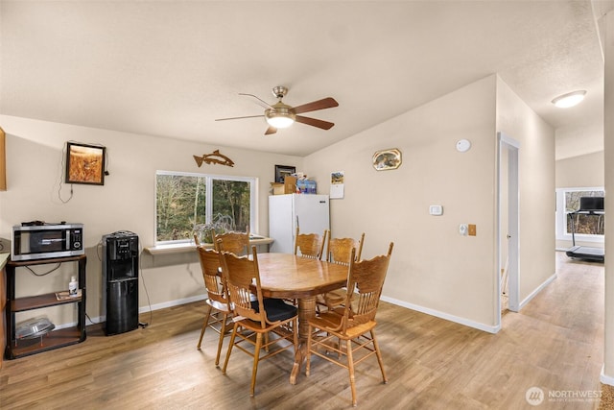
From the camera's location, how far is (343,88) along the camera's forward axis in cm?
300

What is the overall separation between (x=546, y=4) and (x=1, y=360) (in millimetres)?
5071

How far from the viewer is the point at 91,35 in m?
1.88

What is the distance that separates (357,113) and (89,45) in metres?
2.74

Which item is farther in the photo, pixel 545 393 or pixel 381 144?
pixel 381 144

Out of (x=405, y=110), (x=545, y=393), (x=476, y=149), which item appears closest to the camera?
(x=545, y=393)

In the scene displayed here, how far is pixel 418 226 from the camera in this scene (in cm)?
366

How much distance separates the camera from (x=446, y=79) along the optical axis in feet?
9.89

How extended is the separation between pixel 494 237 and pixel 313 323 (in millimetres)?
2125

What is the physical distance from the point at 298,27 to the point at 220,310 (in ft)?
7.49

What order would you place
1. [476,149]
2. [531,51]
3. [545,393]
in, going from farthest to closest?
[476,149]
[531,51]
[545,393]

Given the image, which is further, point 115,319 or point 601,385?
point 115,319

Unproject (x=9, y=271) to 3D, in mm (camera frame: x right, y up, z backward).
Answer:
(-2652, -589, -2566)

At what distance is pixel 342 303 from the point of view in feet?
8.89

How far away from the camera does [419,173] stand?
3650mm

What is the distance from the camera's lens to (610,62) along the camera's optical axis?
2.15m

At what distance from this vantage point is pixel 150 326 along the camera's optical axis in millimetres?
3209

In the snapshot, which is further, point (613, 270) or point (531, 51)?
point (531, 51)

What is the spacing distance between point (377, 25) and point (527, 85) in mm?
2305

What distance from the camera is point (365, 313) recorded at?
6.84 feet

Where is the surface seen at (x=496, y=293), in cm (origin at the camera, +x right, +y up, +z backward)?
(196, -92, -299)

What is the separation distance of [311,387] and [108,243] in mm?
2464

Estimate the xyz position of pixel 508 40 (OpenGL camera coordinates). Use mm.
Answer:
(1702, 1383, -2430)
